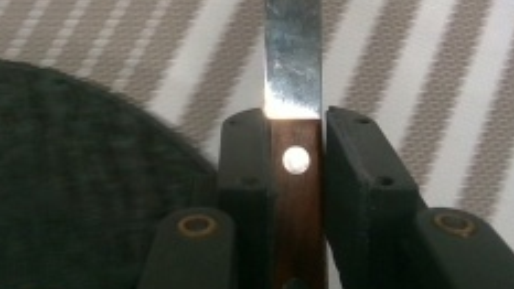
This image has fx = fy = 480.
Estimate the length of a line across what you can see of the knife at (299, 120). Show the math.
Actual size ≈ 1.0 cm
Edges: (268, 120), (320, 120)
Apparent size = 320 - 268 = 52 px
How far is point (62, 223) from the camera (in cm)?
13.4
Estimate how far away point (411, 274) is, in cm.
7.0
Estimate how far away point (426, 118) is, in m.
0.15
